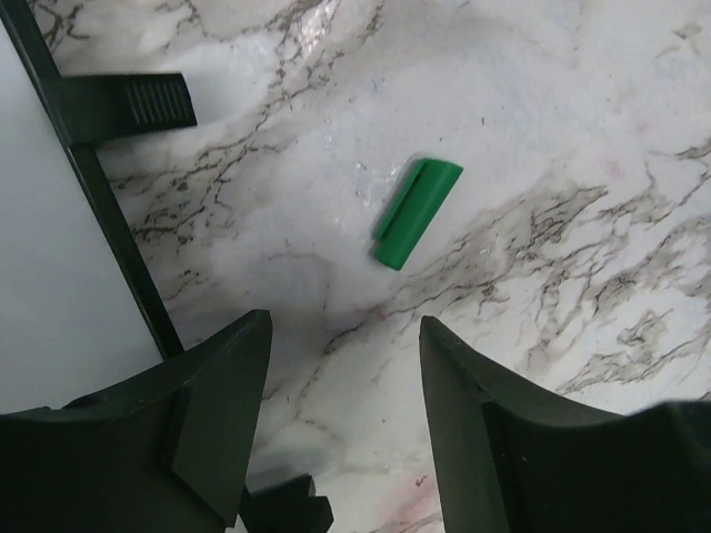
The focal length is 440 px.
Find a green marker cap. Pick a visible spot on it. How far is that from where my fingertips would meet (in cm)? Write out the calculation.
Where the fingertips would meet: pixel (339, 326), depth ≈ 14.9 cm
Green marker cap: pixel (430, 180), depth ≈ 14.8 cm
Ahead = object depth − fingertip depth = 14.8 − 14.9 = -0.1 cm
Right of the fingertips ≈ 3.1 cm
Down from the fingertips ≈ -5.0 cm
Straight-line distance = √(ahead² + right² + down²) = √((-0.1)² + 3.1² + (-5.0)²) = 5.9 cm
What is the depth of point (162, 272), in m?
0.137
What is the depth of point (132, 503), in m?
0.066
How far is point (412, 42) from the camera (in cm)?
13.9
